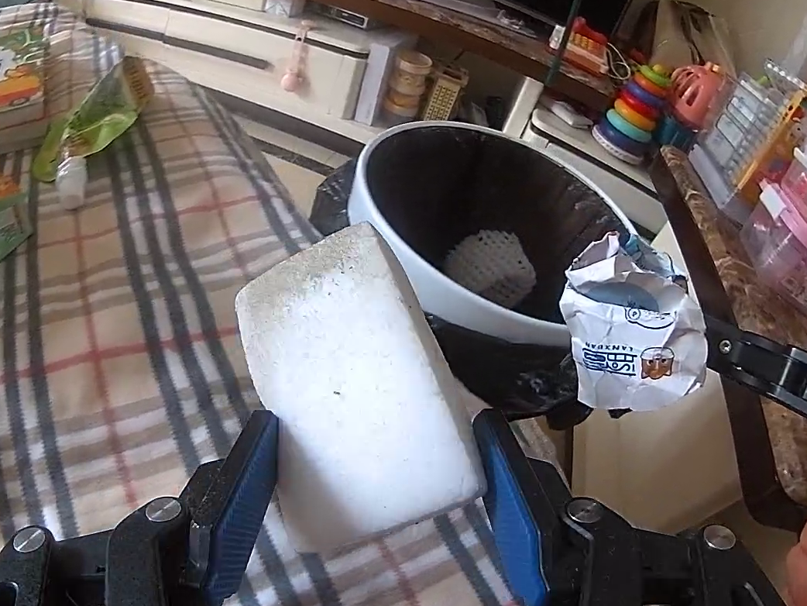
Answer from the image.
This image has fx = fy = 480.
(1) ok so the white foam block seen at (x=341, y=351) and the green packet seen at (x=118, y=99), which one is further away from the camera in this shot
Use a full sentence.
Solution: Checking the white foam block seen at (x=341, y=351) against the green packet seen at (x=118, y=99), the farther from the camera turns out to be the green packet.
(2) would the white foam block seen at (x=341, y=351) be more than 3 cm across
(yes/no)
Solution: Yes
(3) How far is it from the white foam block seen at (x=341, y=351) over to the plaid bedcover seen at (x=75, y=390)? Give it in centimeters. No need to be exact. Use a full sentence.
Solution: The plaid bedcover seen at (x=75, y=390) lies at a distance from the white foam block seen at (x=341, y=351) of about 12 cm.
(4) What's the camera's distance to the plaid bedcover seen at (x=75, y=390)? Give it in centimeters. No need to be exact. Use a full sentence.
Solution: The estimated depth of the plaid bedcover seen at (x=75, y=390) from the camera is 16 cm.
